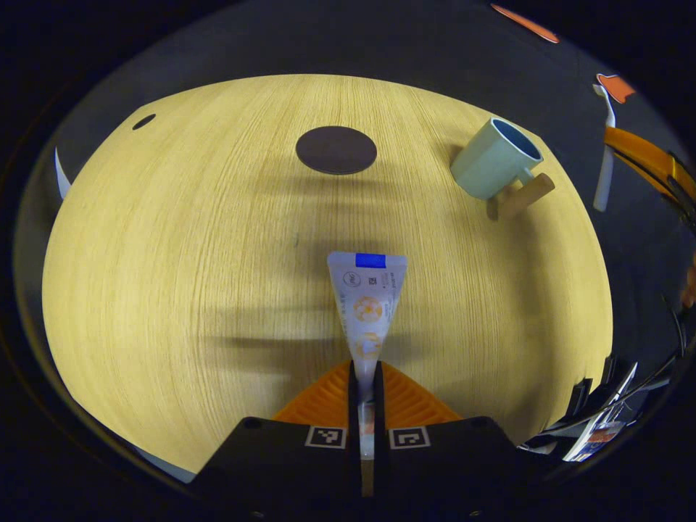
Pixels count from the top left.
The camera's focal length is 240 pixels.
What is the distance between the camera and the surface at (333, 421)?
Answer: 6.9 cm
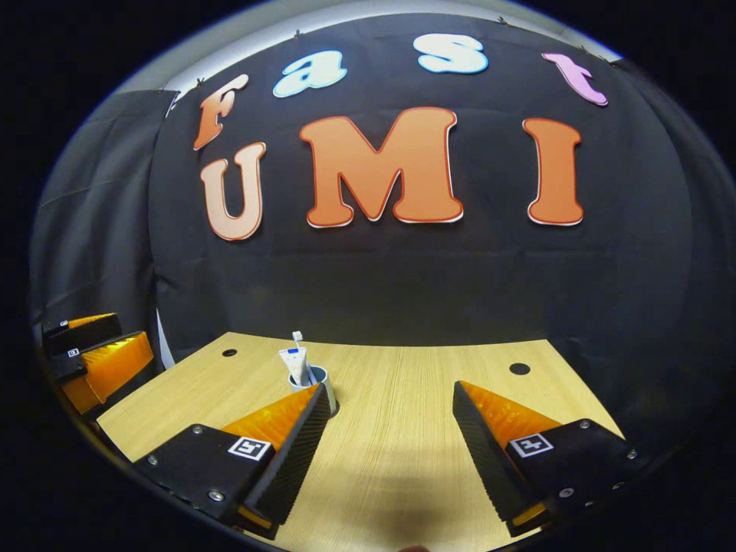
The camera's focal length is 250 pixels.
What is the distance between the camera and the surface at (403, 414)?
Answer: 42.1 cm
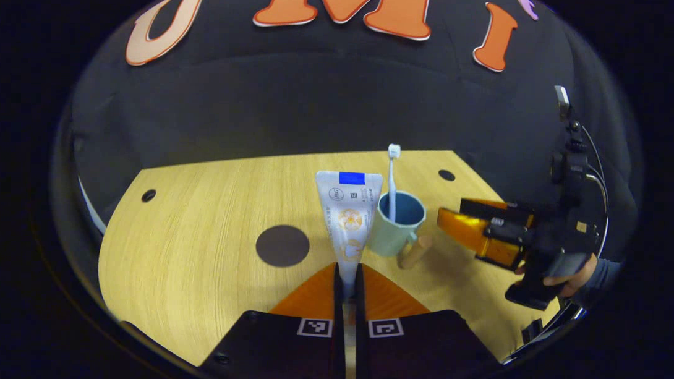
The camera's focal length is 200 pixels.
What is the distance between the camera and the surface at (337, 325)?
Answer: 6.4 cm
